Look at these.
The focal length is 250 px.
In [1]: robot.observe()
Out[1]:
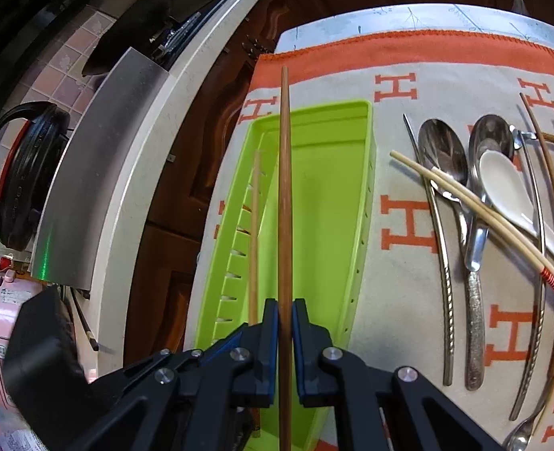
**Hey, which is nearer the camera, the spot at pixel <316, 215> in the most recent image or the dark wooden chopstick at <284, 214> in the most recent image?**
The dark wooden chopstick at <284, 214> in the most recent image is nearer the lens.

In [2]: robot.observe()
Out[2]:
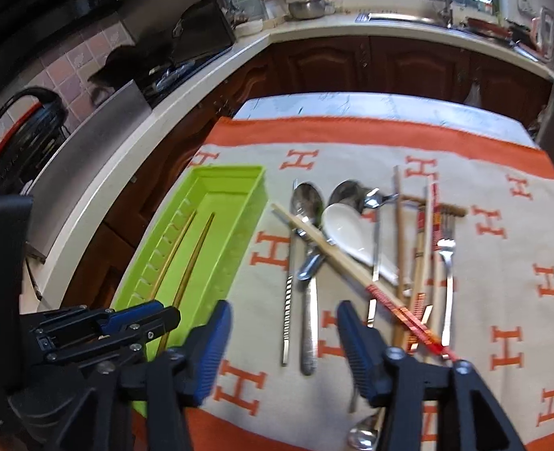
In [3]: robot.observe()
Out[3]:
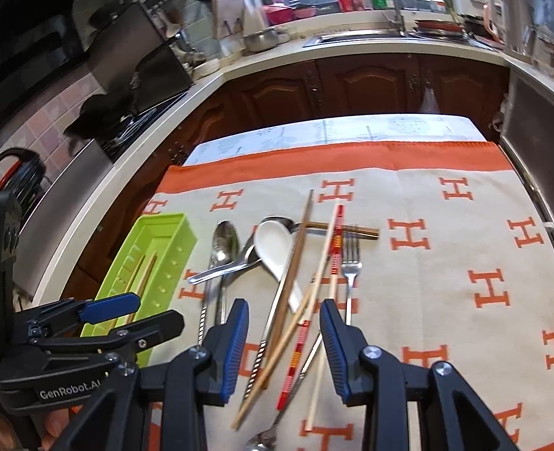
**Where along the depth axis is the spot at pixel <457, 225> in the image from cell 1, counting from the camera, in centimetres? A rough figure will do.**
It's roughly 14 centimeters from the lens.

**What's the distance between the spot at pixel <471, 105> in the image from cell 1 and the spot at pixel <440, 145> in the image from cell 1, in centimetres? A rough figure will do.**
Looks like 8 centimeters.

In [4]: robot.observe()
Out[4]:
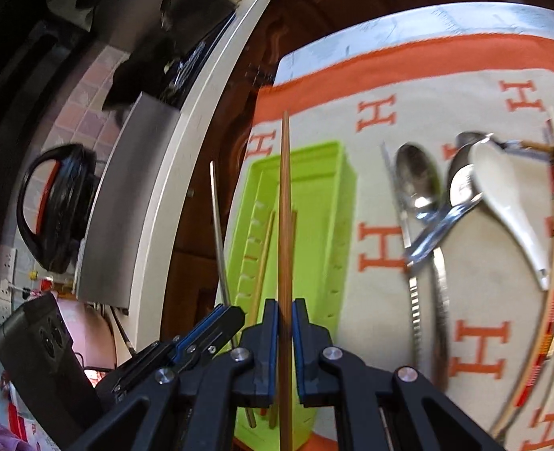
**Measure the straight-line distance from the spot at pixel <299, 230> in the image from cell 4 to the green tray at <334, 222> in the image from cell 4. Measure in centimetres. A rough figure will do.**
roughly 8 centimeters

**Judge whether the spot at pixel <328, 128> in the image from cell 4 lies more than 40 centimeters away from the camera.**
nope

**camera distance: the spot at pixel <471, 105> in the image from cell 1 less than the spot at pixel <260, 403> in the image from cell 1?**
nope

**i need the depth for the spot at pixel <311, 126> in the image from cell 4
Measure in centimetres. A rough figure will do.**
Around 30 centimeters.

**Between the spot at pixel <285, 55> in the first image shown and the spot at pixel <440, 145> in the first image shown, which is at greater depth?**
That's the spot at pixel <285, 55> in the first image shown.

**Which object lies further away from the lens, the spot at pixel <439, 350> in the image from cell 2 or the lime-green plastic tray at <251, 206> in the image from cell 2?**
The more distant is the lime-green plastic tray at <251, 206> in the image from cell 2.

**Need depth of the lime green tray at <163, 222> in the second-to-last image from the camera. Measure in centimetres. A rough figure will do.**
Around 36 centimeters.

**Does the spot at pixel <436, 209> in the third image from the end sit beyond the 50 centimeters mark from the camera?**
nope

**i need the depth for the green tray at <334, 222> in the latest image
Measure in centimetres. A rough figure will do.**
18 centimeters, roughly.

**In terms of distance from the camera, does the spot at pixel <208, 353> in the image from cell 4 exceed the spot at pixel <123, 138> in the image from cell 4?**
nope

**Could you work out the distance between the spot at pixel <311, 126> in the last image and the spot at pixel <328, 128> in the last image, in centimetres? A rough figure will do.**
3 centimeters or so.

